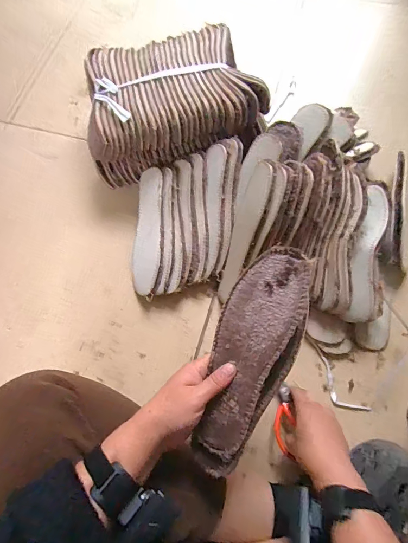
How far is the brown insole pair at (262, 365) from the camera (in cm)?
37.9
